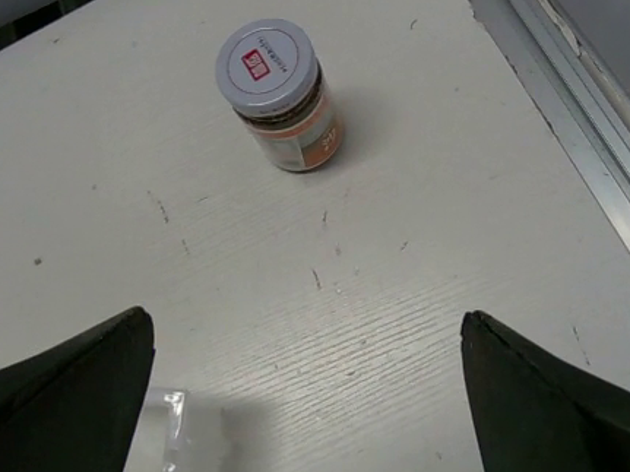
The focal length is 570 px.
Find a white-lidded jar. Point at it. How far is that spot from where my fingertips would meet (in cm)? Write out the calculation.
Where the fingertips would meet: at (306, 323), depth: about 14.9 cm
White-lidded jar: at (269, 75), depth: about 33.6 cm
Forward = object depth - fingertip depth = 33.6 - 14.9 = 18.7 cm
Right of the fingertips: about -3.0 cm
Down from the fingertips: about -12.5 cm
Straight-line distance = sqrt(forward^2 + right^2 + down^2) = sqrt(18.7^2 + (-3.0)^2 + (-12.5)^2) = 22.7 cm
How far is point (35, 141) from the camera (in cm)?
48.4
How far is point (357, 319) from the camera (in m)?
0.38
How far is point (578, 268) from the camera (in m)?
0.36
